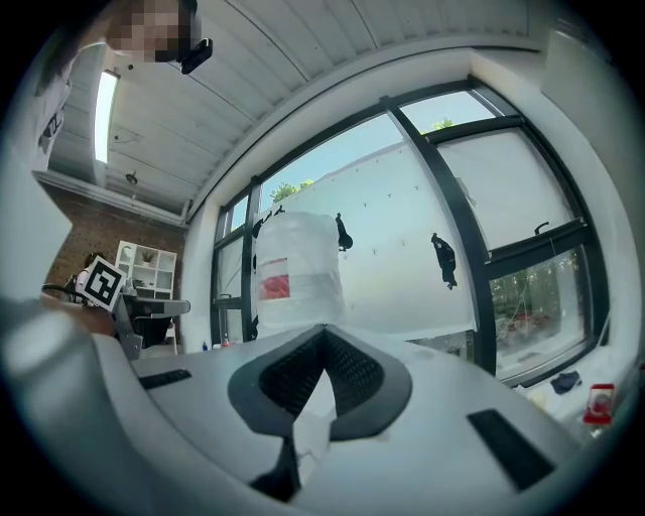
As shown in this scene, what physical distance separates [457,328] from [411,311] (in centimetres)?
25.1

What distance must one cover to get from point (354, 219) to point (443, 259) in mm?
597

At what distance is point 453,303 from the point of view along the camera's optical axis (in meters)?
0.601

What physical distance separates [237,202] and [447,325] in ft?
8.953

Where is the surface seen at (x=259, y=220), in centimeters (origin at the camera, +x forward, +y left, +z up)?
(161.2, 73.6, 35.8)

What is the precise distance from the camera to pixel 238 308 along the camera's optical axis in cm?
146.1

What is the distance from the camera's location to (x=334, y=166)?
4.045 feet

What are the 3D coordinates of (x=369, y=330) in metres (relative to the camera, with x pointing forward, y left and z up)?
(0.800, -0.258, -0.452)

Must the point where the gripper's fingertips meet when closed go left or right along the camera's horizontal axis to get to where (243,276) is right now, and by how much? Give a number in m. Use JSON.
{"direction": "left", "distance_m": 0.810}

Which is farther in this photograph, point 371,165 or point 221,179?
point 221,179

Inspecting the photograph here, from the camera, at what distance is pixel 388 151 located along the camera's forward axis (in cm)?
95.6

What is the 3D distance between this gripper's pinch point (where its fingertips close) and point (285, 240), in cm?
31.8

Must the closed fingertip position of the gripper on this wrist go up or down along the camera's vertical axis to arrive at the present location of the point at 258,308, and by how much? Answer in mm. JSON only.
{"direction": "down", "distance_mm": 107}

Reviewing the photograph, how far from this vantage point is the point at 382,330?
76.4 cm

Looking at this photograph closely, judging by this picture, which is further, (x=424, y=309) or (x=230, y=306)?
(x=230, y=306)

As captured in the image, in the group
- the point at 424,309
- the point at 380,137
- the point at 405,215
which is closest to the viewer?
the point at 424,309

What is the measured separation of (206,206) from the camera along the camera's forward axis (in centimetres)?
207.4

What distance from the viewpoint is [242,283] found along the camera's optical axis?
1.388 metres

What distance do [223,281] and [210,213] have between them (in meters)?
1.223

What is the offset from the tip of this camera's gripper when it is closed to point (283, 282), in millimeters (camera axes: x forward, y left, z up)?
(254, 94, -23)

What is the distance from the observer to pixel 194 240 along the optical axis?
6.770 ft

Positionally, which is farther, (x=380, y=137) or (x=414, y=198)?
(x=380, y=137)

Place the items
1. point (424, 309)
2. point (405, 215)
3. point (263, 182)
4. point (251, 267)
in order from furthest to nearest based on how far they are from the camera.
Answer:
point (263, 182) > point (251, 267) > point (405, 215) > point (424, 309)

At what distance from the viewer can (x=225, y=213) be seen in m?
2.292

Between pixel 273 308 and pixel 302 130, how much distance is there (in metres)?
1.687

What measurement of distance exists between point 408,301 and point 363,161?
103.2cm

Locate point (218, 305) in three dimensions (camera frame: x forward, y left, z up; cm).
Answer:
(173.2, 143.4, -72.8)
